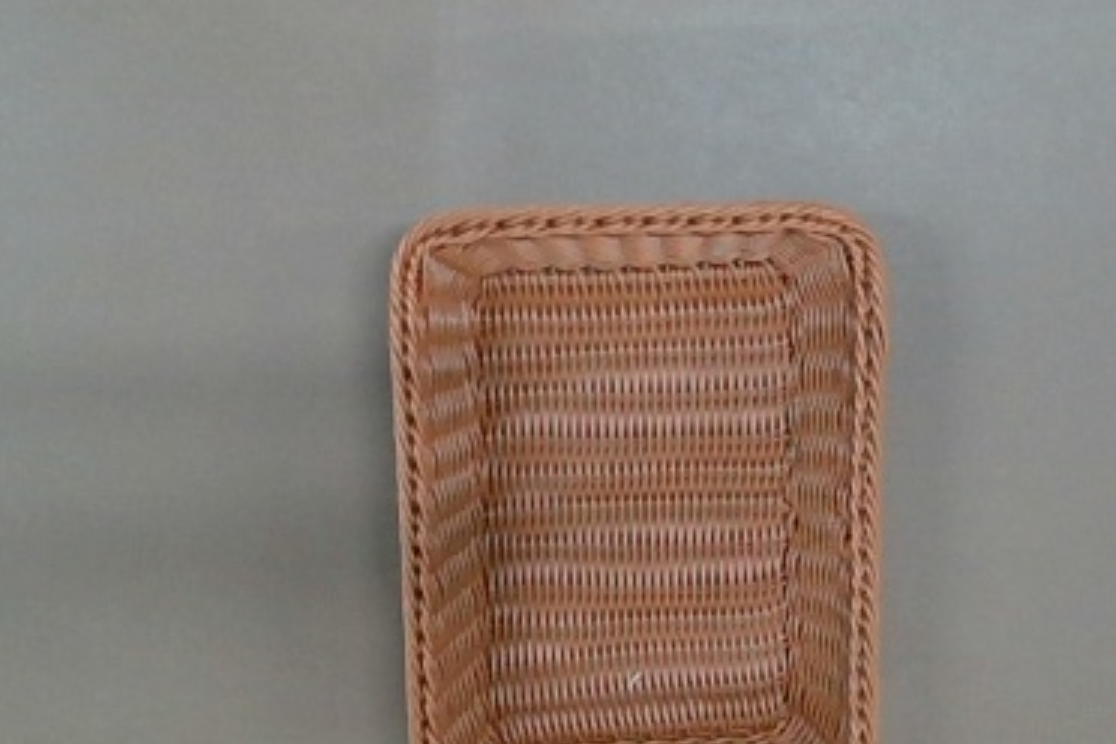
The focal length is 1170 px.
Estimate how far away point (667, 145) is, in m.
0.619
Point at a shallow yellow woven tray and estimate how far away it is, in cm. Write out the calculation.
Location: (637, 391)
Opposite edges: (403, 532), (877, 524)
Size in the image = √((877 - 403)² + (532 - 524)²) = 474 px
Actual size ≈ 24.2 cm
Depth = focal length · actual size / size in the image = 1170 · 24.2 / 474 = 59.7 cm
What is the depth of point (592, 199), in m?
0.624
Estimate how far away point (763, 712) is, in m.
0.669
